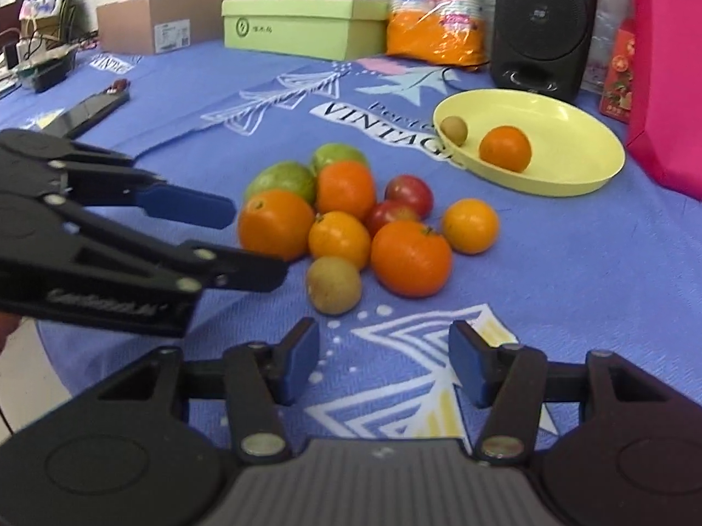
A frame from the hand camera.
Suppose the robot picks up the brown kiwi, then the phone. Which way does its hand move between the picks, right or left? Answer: left
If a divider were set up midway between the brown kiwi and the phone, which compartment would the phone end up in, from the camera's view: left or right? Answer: left
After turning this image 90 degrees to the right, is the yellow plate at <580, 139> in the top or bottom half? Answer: bottom
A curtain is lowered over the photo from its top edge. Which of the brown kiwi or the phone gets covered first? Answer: the phone
